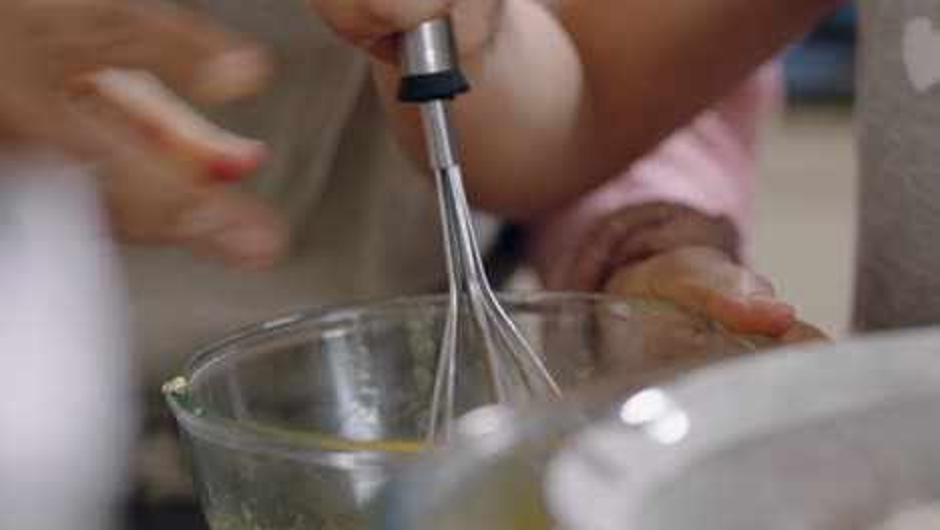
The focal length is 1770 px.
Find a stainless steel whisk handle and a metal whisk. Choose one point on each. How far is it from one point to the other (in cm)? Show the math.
Stainless steel whisk handle: at (432, 85), depth: about 71.7 cm
Metal whisk: at (462, 243), depth: about 73.6 cm
Difference across the image: about 6.5 cm
Depth difference = 73.6 - 71.7 = 1.9 cm
Straight-line distance = sqrt(difference across the image^2 + depth difference^2) = sqrt(6.5^2 + 1.9^2) = 6.8 cm
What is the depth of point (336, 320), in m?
0.751
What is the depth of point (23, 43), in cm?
63.6
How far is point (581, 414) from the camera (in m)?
0.525
